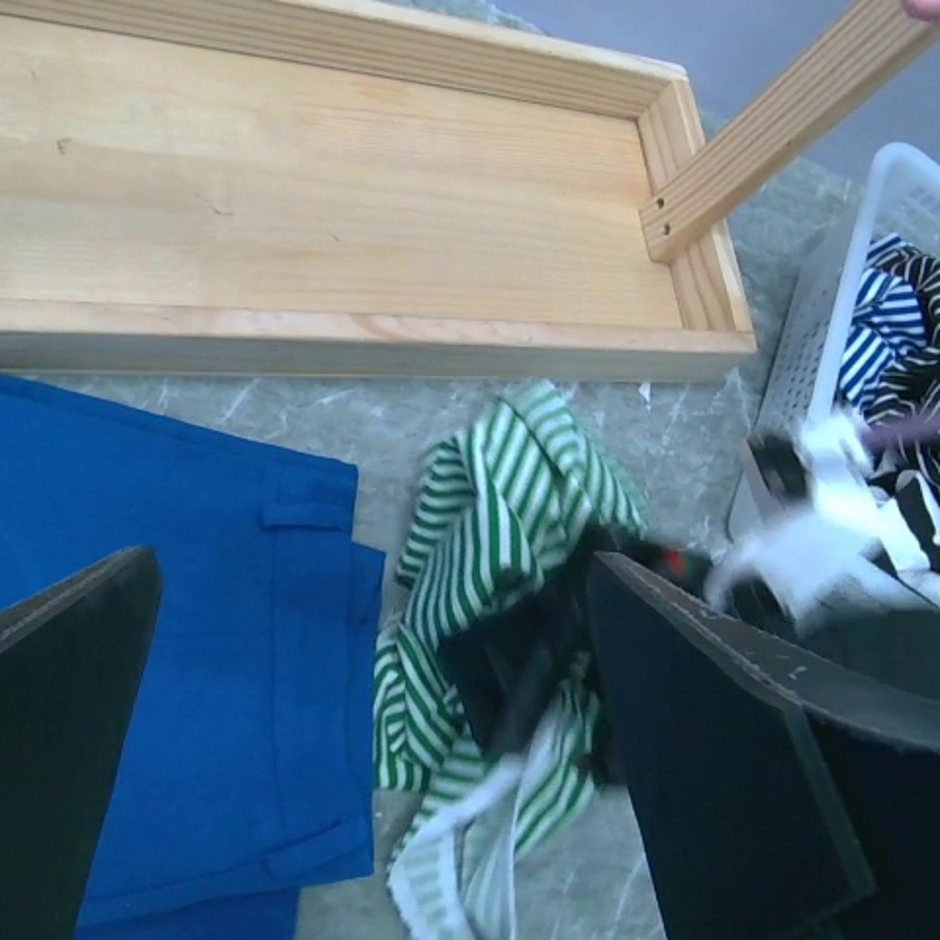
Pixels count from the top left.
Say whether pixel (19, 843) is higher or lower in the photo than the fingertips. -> In the photo, pixel (19, 843) appears lower than the fingertips.
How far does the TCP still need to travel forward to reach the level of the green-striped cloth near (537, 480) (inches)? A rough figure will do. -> Around 6 in forward.
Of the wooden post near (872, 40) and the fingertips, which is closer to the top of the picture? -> The wooden post near (872, 40) is nearer the top of the picture than the fingertips.
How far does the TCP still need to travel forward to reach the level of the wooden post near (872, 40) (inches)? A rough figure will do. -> Around 14 in forward.
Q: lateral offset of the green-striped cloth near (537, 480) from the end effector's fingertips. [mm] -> Around 70 mm to the right.
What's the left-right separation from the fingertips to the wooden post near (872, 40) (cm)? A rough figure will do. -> Roughly 25 cm to the right for the wooden post near (872, 40).
